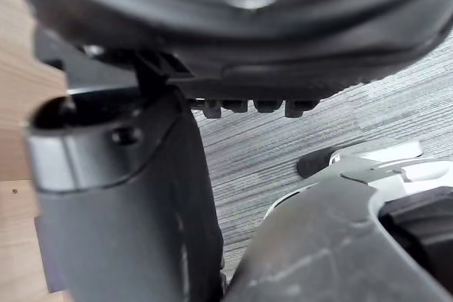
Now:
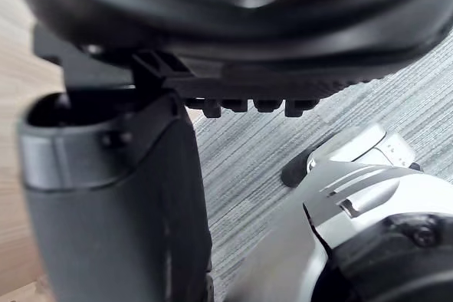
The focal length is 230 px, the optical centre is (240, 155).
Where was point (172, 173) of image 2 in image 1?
on the gripper
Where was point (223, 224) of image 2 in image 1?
[225, 189]
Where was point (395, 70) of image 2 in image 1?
on the gripper
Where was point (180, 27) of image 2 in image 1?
on the gripper
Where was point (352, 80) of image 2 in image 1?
on the gripper
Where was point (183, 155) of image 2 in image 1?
on the gripper
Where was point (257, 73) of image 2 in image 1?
on the gripper
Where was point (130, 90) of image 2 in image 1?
on the gripper
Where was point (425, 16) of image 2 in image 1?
on the gripper
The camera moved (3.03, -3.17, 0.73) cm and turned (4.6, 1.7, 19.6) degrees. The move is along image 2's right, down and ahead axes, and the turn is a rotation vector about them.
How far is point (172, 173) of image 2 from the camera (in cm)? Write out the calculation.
Same point in image 1: it moves with the camera, so can't triangulate
Depth ~ 6.3 cm
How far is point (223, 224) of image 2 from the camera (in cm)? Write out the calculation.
Same point in image 1: (225, 189)
Lens distortion: small
Corrected for the turn = (225, 189) rotated by (-4.6, -1.7, -19.6) degrees = (234, 212)
Shift in y = 212 - 224 = -12 px
Pixels from centre = 212 - 155 = 57 px
Depth = (focal length * move down - pixels from centre * move ahead) / shift = (230 * (-3.17) - 57 * 0.73) / (-12) = (-729.1 - 41.61) / (-12) = -770.71 / (-12) = 64.2 cm
